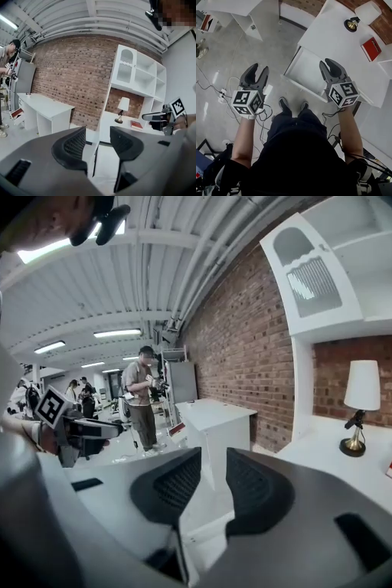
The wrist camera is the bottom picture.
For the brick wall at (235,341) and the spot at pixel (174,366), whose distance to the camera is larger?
spot at pixel (174,366)
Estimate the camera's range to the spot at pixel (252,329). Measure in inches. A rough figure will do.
35
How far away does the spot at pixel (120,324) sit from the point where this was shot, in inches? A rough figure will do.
105
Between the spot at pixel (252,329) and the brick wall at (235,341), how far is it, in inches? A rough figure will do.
11
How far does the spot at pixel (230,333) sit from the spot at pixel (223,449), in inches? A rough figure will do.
48
